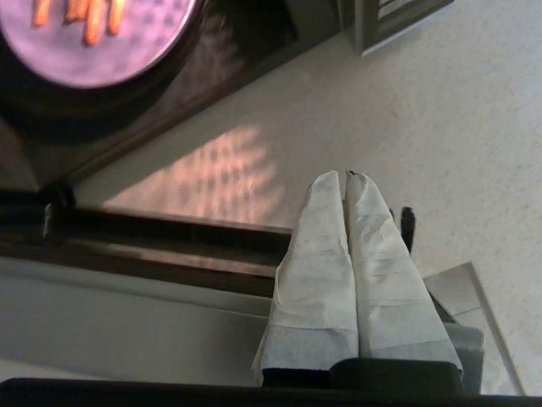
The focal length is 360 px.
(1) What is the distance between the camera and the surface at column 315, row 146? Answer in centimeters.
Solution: Around 37.0 cm.
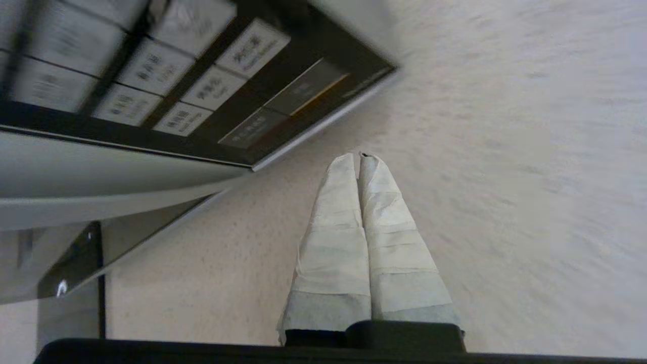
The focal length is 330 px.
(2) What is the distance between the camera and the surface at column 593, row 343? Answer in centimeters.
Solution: Around 10.9 cm.
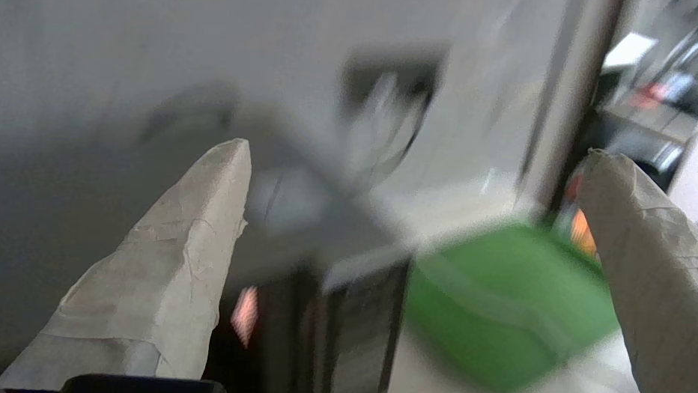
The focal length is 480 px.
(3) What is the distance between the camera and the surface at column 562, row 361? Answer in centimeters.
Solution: Around 68.2 cm.
